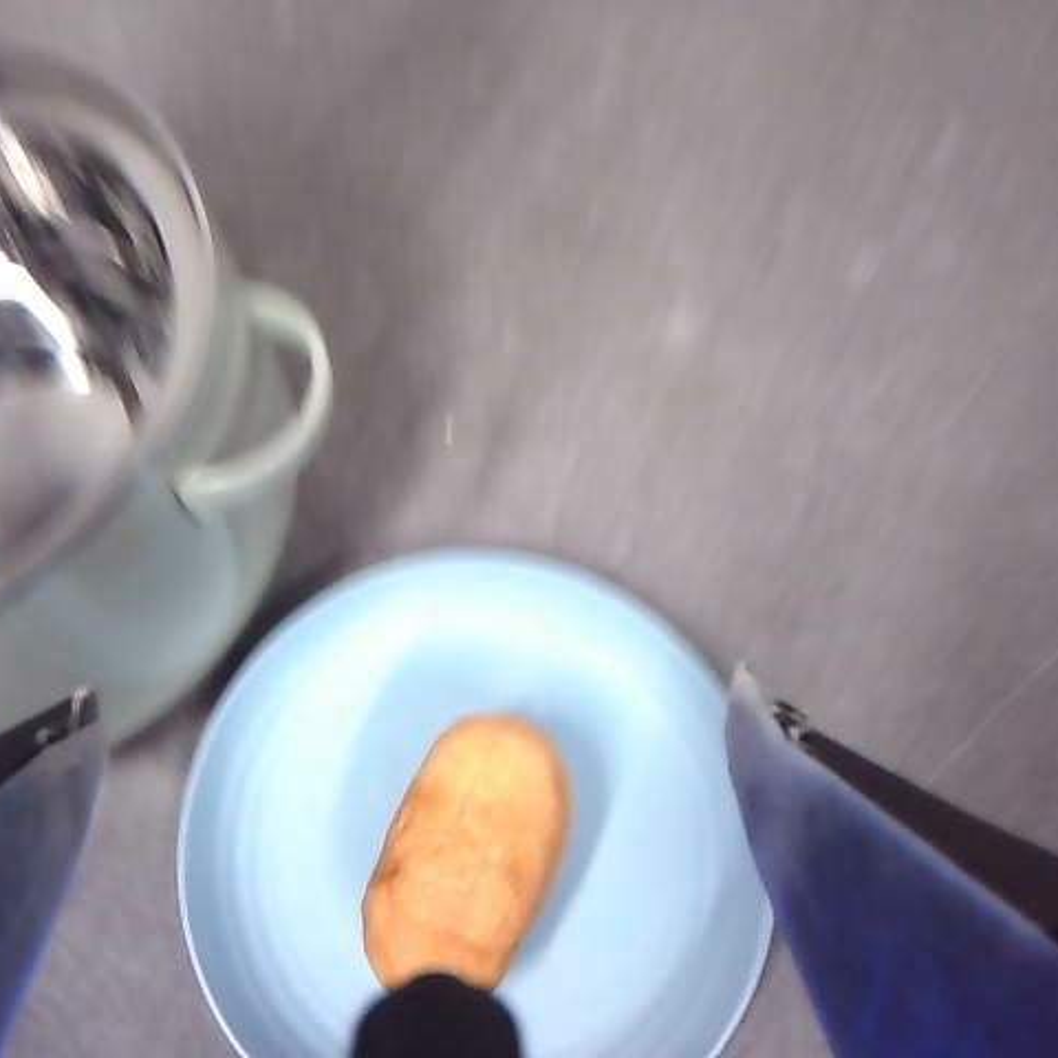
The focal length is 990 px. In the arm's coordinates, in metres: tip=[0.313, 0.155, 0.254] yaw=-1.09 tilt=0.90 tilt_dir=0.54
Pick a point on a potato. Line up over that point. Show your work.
Potato: at (470, 847)
Going straight down, the gripper lands at: (454, 929)
Gap right in the picture ≈ 0.006 m
Gap up in the picture ≈ 0.022 m
Picture right, in the arm's axes = (cos(yaw), sin(yaw)) = (cos(-1.09), sin(-1.09)) = (0.462, -0.887)
Picture up, in the arm's axes = (-sin(yaw), cos(yaw)) = (0.887, 0.462)
Move = gap right × picture right + gap up × picture up = 0.006 × (0.462, -0.887) + 0.022 × (0.887, 0.462) = (0.022, 0.005) m
Goal = tip + move = (0.313, 0.155) + (0.022, 0.005) = (0.335, 0.160) m
Distance to move = √(0.022² + 0.005²) = 0.023 m
Already lined up (within 0.02 m)? 0.023 ≥ 0.02, so no
